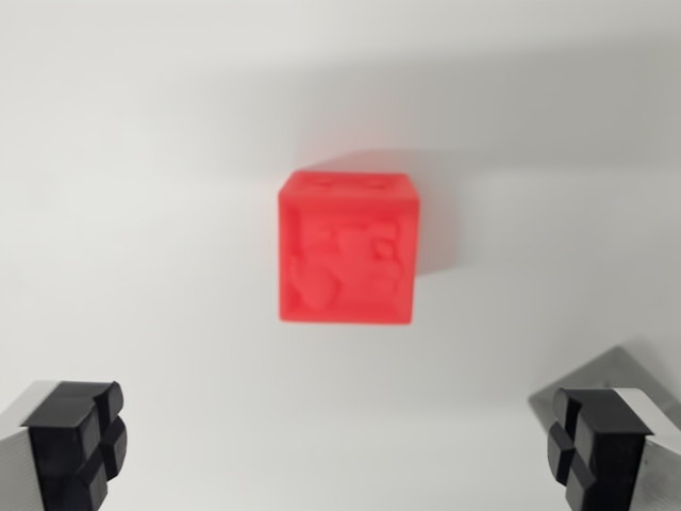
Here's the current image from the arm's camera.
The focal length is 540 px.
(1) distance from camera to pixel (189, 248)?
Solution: 26.3 cm
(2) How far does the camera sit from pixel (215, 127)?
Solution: 24.7 cm
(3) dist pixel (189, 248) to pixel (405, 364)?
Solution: 12.4 cm
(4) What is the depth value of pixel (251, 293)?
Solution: 27.0 cm
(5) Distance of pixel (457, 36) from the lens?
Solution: 23.5 cm
